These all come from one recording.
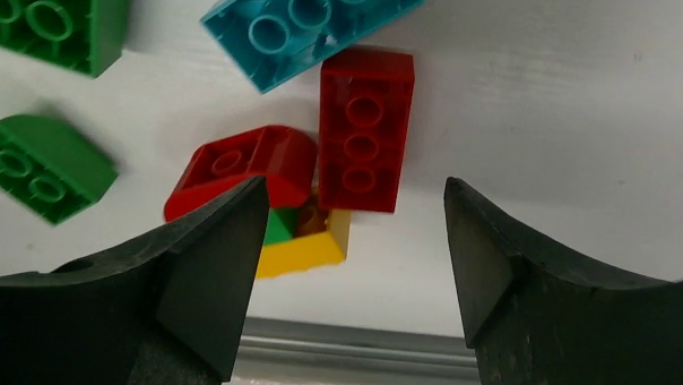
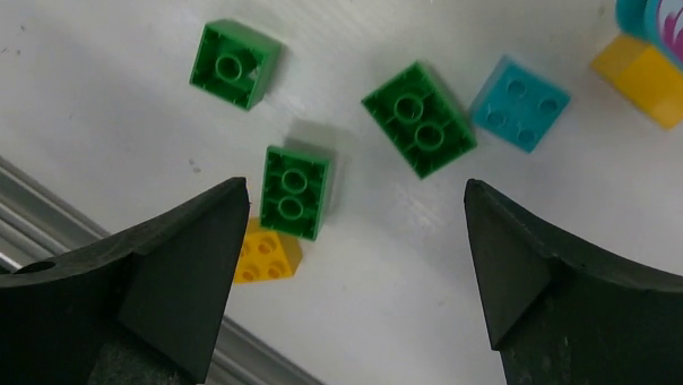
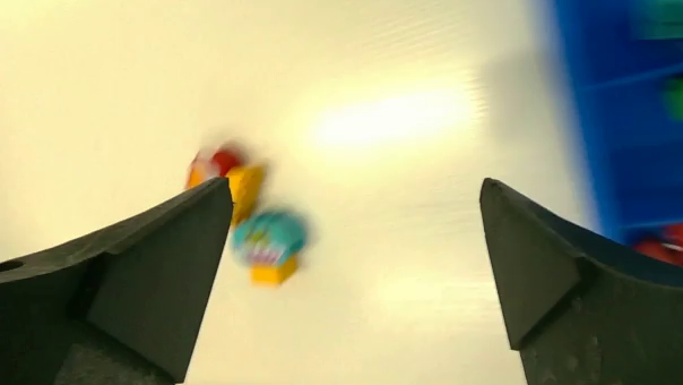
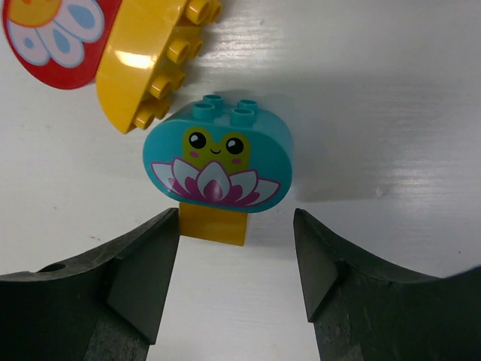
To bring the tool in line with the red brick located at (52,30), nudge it left.
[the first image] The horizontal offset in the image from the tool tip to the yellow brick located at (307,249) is 21 mm to the left.
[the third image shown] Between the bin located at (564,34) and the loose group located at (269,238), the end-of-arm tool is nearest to the bin.
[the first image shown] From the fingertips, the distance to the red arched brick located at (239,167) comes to 54 mm.
